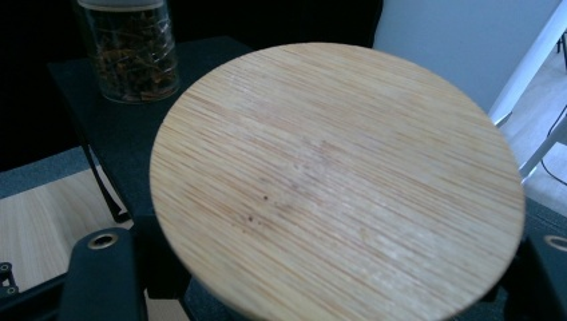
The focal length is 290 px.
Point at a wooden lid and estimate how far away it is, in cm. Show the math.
Pixel: (337, 194)
Edge pixels: (151, 181), (519, 181)
Span in the image = 519 - 151 = 368 px
Actual span ≈ 8.8 cm
Distance = focal length * actual span / span in the image = 290 * 8.8 / 368 = 6.9 cm
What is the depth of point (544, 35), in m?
1.250
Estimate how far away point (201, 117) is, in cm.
8.3
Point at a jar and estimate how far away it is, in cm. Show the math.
Pixel: (129, 40)
Edge pixels: (88, 55), (174, 40)
Span in the image = sqrt((174 - 88)^2 + (55 - 40)^2) = 87 px
Actual span ≈ 6.5 cm
Distance = focal length * actual span / span in the image = 290 * 6.5 / 87 = 21.7 cm
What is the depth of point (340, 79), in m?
0.093
